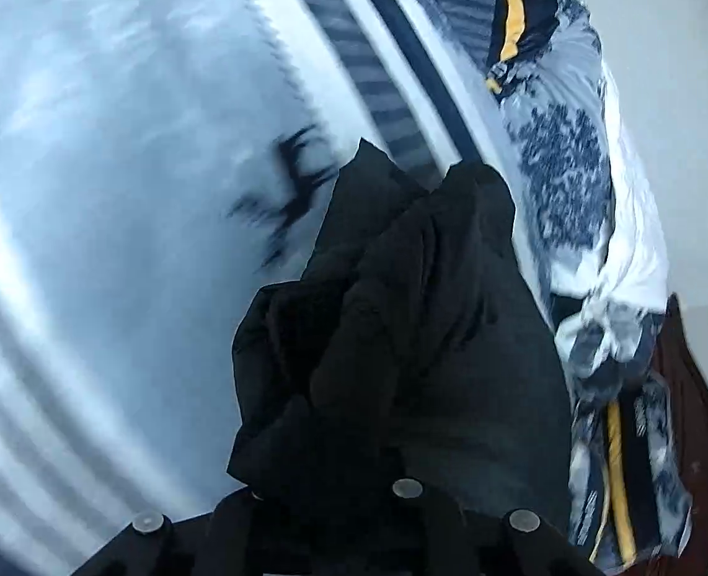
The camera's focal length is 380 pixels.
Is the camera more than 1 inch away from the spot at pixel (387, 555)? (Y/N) Y.
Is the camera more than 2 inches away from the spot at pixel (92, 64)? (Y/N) Y.
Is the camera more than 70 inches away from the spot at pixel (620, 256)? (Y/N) N.
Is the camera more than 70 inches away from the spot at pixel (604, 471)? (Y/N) N.
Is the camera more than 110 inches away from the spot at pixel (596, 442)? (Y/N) N.
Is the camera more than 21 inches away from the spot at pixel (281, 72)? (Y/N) N.
